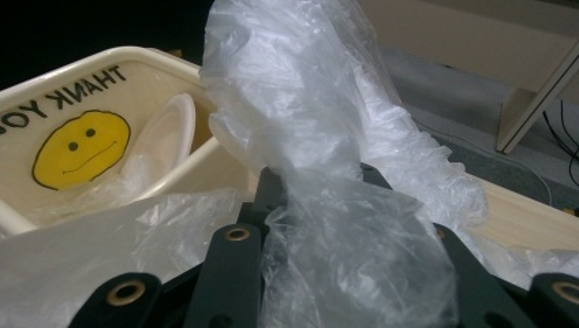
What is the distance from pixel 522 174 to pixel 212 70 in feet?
5.576

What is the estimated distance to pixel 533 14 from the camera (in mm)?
1141

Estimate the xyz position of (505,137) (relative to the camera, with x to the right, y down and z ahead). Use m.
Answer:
(1.071, -0.138, 1.446)

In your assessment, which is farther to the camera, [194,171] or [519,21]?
[519,21]

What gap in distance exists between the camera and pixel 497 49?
125.7cm

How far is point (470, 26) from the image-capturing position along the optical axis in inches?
49.27

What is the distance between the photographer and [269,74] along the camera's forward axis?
120 mm

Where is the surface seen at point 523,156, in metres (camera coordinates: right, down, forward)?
(1.185, -0.045, 1.479)

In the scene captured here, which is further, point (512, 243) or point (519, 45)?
point (519, 45)

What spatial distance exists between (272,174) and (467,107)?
2.013 m

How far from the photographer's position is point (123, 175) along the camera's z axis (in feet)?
0.974

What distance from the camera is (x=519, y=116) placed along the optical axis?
4.595 feet

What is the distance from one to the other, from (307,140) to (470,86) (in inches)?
88.85

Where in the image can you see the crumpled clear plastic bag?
[321, 137]

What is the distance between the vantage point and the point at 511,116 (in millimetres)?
1526

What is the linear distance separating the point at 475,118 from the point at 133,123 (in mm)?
1867

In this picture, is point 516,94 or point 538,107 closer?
point 538,107

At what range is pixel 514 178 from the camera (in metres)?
1.361
